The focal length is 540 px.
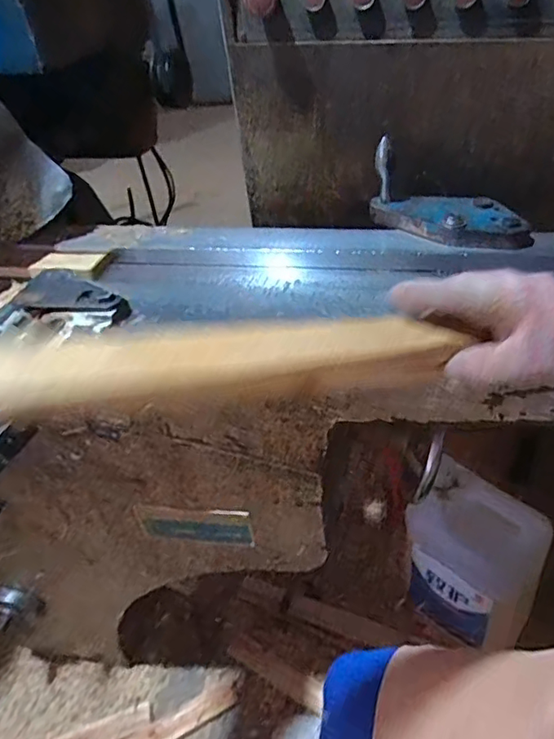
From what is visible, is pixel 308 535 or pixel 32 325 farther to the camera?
pixel 308 535

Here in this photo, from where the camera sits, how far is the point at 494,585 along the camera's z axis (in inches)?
34.85

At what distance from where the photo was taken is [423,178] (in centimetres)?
68.5

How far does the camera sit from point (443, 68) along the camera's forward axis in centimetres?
57.7

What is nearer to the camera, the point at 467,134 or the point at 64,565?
the point at 467,134

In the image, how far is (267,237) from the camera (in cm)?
65.4

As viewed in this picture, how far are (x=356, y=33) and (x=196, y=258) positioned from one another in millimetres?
321

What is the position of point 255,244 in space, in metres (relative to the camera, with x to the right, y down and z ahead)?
(-0.023, -0.153, 0.650)

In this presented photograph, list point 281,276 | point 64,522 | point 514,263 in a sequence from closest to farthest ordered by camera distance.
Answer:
point 514,263 < point 281,276 < point 64,522

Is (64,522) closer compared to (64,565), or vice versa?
(64,522)

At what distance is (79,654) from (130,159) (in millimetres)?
949

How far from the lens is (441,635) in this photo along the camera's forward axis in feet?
3.419

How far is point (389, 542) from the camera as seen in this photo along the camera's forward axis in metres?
1.199

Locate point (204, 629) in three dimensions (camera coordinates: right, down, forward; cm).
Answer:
(-13.1, 49.7, 116.4)

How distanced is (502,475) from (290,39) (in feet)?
3.434

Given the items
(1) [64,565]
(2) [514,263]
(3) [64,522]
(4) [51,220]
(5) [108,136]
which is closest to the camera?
(2) [514,263]

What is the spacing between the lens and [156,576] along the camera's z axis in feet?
2.916

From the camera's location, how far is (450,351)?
1.245 ft

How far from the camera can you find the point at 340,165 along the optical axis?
0.684 metres

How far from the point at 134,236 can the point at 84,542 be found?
0.451 m

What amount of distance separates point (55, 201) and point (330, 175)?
1.115 feet

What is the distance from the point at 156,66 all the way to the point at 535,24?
653 millimetres

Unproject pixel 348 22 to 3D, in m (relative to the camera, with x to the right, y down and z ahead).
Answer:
(0.081, -0.394, 0.569)
